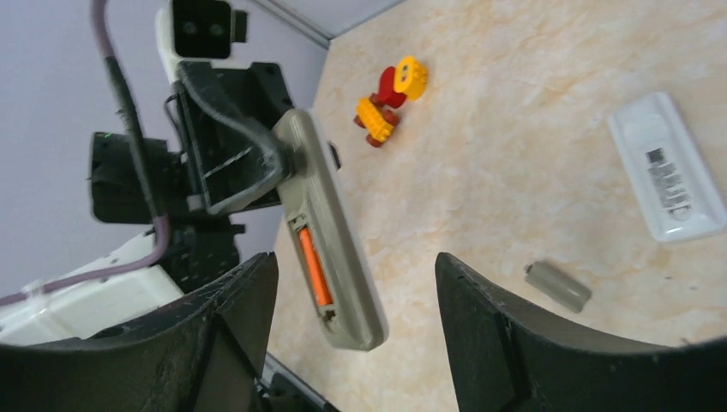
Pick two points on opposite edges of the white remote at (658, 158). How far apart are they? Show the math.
Actual span: about 13.0 cm
Opposite edges: (632, 102), (696, 238)
Span in the image = sqrt((696 - 632)^2 + (238 - 102)^2) = 150 px
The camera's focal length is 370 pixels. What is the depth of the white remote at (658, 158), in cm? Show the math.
Distance = focal length * actual span / span in the image = 370 * 13.0 / 150 = 32.1 cm
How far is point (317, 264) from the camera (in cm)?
19.6
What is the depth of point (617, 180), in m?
0.34
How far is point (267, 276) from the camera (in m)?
0.13
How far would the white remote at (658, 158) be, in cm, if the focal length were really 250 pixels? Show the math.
Distance = focal length * actual span / span in the image = 250 * 13.0 / 150 = 21.7 cm
